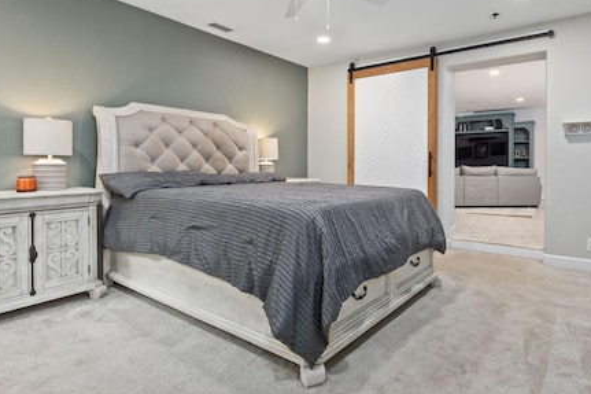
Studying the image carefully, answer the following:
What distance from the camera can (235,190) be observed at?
2947mm

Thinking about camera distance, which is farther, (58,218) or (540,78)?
(540,78)

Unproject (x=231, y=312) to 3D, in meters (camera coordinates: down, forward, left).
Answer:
(0.65, 2.22, 0.35)

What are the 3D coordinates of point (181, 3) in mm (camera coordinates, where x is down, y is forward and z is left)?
(-1820, 3416, 1053)

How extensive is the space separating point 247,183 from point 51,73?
1831 mm

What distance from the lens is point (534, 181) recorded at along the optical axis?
7398 millimetres

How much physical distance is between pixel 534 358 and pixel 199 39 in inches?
163

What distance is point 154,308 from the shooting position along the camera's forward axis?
283 centimetres

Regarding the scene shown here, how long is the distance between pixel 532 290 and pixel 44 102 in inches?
165

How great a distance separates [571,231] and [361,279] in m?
2.81

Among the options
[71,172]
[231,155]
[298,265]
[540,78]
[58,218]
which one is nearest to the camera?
[298,265]

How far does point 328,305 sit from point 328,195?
858mm

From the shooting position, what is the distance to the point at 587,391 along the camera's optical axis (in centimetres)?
160

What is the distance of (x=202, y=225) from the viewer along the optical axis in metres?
2.29

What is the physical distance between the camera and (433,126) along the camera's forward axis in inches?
169

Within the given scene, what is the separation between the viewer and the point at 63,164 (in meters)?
3.02

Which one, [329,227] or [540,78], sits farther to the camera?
[540,78]

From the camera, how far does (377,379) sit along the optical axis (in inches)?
71.2

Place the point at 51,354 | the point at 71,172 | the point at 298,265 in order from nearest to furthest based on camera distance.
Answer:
1. the point at 298,265
2. the point at 51,354
3. the point at 71,172

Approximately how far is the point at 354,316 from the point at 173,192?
1.54 m

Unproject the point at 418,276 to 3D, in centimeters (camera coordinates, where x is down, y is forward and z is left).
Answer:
(60, 279, -96)

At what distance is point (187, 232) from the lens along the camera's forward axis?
238 cm

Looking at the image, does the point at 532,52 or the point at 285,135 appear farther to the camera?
the point at 285,135
